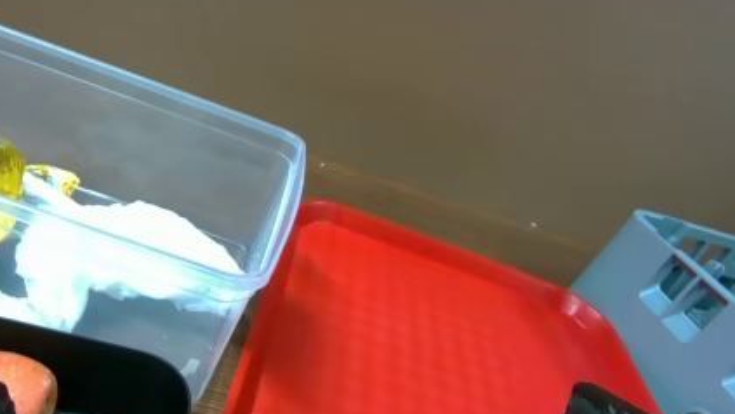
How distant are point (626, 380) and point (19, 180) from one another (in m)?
0.463

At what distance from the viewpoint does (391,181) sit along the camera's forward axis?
64.5 cm

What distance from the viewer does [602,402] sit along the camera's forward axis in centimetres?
8.9

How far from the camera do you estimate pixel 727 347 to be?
43.1 cm

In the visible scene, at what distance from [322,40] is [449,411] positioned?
0.366 meters

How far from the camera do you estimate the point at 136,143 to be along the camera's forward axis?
0.392 m

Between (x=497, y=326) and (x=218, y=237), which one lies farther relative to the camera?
(x=497, y=326)

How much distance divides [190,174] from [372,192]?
24.3cm

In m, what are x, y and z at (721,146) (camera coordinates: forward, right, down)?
(0.674, 0.388, -0.066)

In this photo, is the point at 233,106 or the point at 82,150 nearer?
the point at 82,150

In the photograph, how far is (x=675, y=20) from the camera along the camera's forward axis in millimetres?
594

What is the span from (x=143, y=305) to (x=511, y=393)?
26.4cm

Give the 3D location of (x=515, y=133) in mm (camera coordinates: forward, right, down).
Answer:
(635, 157, -80)

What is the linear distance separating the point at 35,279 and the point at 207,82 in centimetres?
33.4

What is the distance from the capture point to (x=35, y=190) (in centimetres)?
32.2

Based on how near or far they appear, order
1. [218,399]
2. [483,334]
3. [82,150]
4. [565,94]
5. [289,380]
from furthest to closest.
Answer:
[565,94] → [483,334] → [82,150] → [289,380] → [218,399]

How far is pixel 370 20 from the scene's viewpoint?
55.5 centimetres

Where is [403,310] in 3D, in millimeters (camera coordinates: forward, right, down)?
(440, 26, 79)

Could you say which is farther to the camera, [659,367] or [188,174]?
[659,367]

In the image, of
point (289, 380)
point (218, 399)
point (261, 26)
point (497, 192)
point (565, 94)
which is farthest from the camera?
point (497, 192)

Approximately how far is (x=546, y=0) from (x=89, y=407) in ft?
1.729

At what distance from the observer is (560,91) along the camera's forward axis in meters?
0.617

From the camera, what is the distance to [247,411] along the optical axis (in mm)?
294
